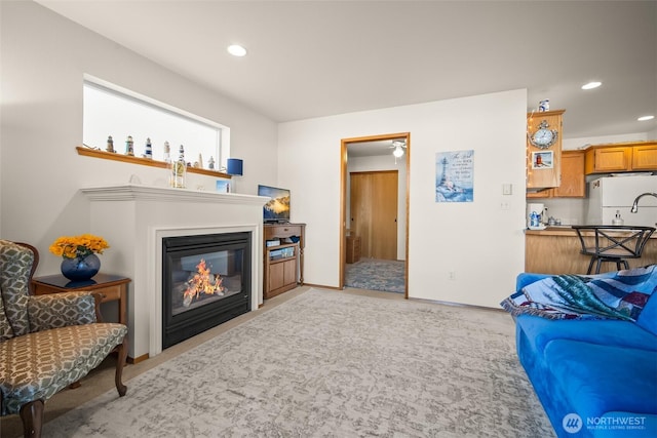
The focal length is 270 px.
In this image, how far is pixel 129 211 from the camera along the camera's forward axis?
80.6 inches

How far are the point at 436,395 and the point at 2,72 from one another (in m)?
3.48

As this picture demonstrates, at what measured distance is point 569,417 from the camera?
3.51ft

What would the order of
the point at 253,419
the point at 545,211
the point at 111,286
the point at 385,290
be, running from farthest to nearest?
the point at 545,211, the point at 385,290, the point at 111,286, the point at 253,419

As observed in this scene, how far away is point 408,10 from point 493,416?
8.69 ft

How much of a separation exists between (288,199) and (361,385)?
3113 mm

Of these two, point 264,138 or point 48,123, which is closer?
point 48,123

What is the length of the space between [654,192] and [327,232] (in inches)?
191

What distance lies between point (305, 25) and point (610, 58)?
2.85 metres

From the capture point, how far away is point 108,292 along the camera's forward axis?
189cm

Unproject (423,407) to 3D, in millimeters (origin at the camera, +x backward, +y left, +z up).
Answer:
(-1554, -540, -1075)

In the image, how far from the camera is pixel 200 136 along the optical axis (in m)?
3.38

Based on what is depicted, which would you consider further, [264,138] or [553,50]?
[264,138]

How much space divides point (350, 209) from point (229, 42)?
4997mm

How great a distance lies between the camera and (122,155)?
2.41 m

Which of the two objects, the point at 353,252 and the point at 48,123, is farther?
the point at 353,252

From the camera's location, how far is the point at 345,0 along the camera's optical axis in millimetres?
1890

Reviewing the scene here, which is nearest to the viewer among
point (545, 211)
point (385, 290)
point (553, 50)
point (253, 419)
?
point (253, 419)

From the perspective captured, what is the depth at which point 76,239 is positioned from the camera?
184 cm

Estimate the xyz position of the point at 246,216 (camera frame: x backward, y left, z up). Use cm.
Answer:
(-311, 93, 2)

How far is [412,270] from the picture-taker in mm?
3707

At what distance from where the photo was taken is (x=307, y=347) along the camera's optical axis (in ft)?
7.44

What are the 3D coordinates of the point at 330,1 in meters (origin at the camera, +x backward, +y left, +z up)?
(-1.90, -0.01, 1.52)
